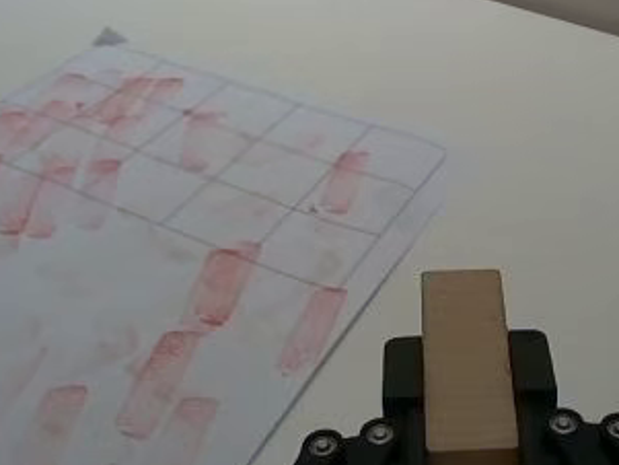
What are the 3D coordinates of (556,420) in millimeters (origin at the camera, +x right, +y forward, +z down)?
(45, 147, 35)

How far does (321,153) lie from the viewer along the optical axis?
1.147 feet

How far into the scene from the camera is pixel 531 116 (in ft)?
1.196

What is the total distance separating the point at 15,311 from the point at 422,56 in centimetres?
22.3

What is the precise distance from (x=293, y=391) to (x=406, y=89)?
0.176m

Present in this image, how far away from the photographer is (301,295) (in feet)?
0.956

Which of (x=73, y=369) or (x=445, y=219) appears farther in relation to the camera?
(x=445, y=219)

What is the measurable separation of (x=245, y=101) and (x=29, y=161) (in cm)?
9.4

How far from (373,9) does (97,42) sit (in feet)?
0.473

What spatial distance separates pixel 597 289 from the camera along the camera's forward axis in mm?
287

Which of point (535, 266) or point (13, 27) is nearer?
point (535, 266)

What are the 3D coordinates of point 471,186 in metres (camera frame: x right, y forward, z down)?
(0.068, 0.332, -0.019)

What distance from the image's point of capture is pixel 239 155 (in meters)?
0.351

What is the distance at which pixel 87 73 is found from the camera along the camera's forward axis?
399mm

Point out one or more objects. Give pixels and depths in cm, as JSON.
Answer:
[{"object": "paper", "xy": [138, 254], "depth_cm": 30.9}, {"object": "stamp", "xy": [467, 354], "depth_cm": 16.4}]

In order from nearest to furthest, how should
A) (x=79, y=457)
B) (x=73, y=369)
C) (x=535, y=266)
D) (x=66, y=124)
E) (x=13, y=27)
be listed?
(x=79, y=457) → (x=73, y=369) → (x=535, y=266) → (x=66, y=124) → (x=13, y=27)

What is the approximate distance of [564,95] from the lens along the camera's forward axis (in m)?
0.375

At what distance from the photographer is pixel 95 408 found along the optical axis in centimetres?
26.1
